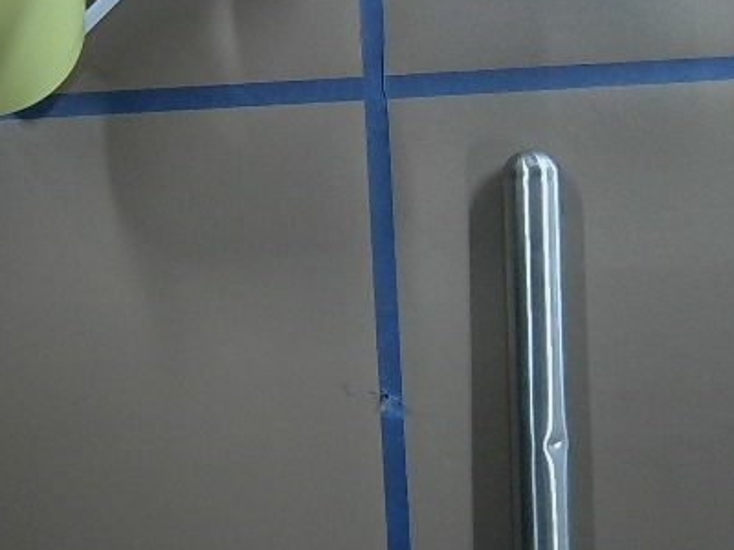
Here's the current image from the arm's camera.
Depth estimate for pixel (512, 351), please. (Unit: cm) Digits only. 35.6
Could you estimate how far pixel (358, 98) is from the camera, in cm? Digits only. 35.4
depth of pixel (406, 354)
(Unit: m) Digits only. 0.362
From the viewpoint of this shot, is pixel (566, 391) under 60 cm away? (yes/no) yes
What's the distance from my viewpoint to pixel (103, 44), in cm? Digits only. 34.8
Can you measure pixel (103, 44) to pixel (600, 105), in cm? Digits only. 20.9
